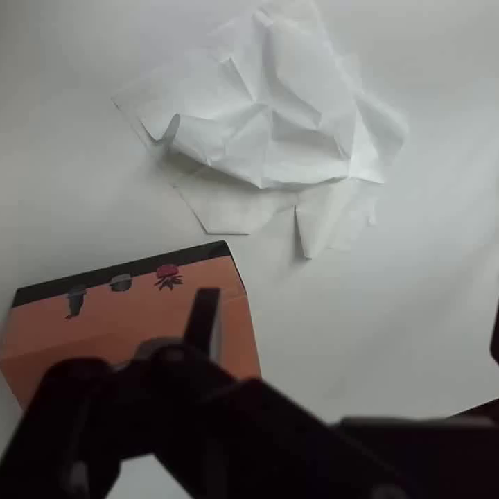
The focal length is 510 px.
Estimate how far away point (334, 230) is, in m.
0.625
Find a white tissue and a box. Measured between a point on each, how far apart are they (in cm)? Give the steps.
White tissue: pixel (257, 106), depth: about 51.6 cm
Box: pixel (87, 314), depth: about 50.4 cm
Gap in the image plane: about 26.9 cm
Depth gap = 51.6 - 50.4 = 1.2 cm
Total distance = sqrt(gap in the image plane^2 + depth gap^2) = sqrt(26.9^2 + 1.2^2) = 26.9 cm
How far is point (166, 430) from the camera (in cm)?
11.7
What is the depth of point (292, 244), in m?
0.628
